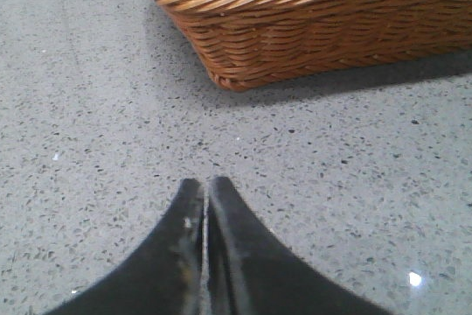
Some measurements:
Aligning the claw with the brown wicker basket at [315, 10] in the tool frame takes 5.2 centimetres to the right and 4.4 centimetres up.
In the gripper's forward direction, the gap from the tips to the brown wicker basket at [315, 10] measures 9.7 centimetres.
